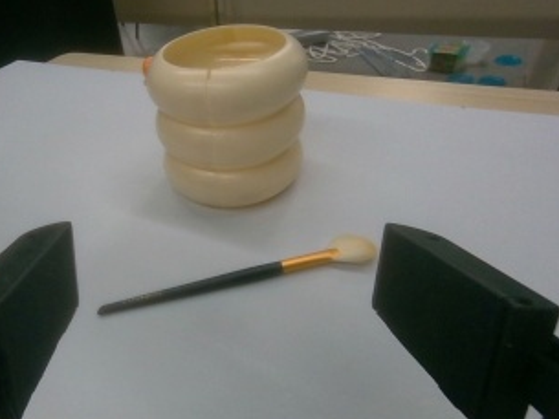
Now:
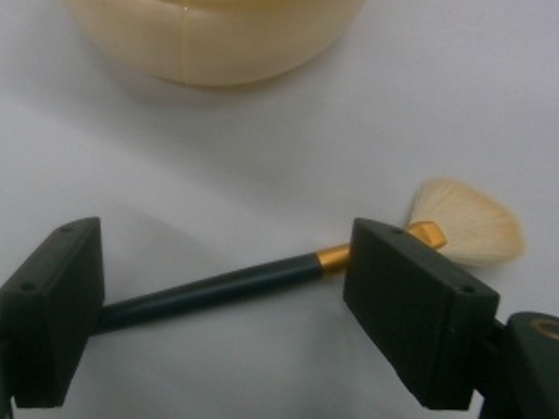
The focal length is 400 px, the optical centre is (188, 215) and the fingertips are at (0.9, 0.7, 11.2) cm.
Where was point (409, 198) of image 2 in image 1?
[327, 241]
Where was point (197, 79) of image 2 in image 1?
[226, 203]
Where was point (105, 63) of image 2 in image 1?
[185, 204]
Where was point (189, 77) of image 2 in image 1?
[223, 202]
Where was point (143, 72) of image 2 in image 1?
[202, 203]
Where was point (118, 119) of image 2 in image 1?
[191, 224]
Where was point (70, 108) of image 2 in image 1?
[169, 221]
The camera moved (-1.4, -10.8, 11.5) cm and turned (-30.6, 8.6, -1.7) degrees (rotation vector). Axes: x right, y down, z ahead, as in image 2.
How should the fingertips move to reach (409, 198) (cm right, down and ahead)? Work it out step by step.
In image 1: (327, 241)
Lens distortion: small
Corrected for the turn = (327, 241) rotated by (30.6, -8.6, 1.7) degrees = (275, 19)
Shift in y = 19 - 198 = -179 px
Pixels from centre = 19 - 215 = -196 px
Depth = (focal length * move down - pixels from centre * move ahead) / shift = (400 * (-10.8) - (-196) * 11.5) / (-179) = (-4320 - (-2254)) / (-179) = -2066 / (-179) = 11.5 cm
Right of the camera = (x - centre x) * depth / focal length = (409 - 188) * 11.5 / 400 = 6.4 cm
Down from the camera = (y - centre y) * depth / focal length = (198 - 215) * 11.5 / 400 = -0.5 cm
From the fingertips = (right, down, depth) - fingertips = (6.4, -0.5, 11.5) - (0.9, 0.7, 11.2) = (5.5, -1.2, 0.3) cm
Would closing now pinch that exact spot? no
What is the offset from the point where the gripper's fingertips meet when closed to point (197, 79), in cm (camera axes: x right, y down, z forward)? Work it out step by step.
In image 1: (226, 203)
Lens distortion: small
Corrected for the turn = (226, 203) rotated by (30.6, -8.6, 1.7) degrees = (170, -38)
Shift in y = -38 - 79 = -117 px
Pixels from centre = -38 - 215 = -253 px
Depth = (focal length * move down - pixels from centre * move ahead) / shift = (400 * (-10.8) - (-253) * 11.5) / (-117) = (-4320 - (-2909.5)) / (-117) = -1410.5 / (-117) = 12.1 cm
Right of the camera = (x - centre x) * depth / focal length = (197 - 188) * 12.1 / 400 = 0.3 cm
Down from the camera = (y - centre y) * depth / focal length = (79 - 215) * 12.1 / 400 = -4.1 cm
From the fingertips = (right, down, depth) - fingertips = (0.3, -4.1, 12.1) - (0.9, 0.7, 11.2) = (-0.6, -4.8, 0.9) cm
Would closing now pinch that exact spot? no
